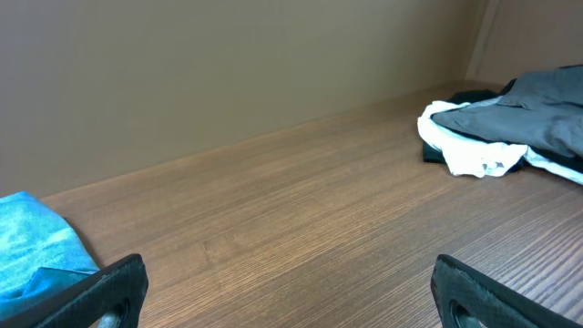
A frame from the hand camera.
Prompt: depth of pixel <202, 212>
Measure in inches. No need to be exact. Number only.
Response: 17

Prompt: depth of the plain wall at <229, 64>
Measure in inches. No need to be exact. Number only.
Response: 22

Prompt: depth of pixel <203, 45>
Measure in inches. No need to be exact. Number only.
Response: 21

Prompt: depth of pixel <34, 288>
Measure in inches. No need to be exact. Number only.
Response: 10

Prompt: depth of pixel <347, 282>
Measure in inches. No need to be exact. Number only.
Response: 12

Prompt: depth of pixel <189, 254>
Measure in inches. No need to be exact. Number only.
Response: 14

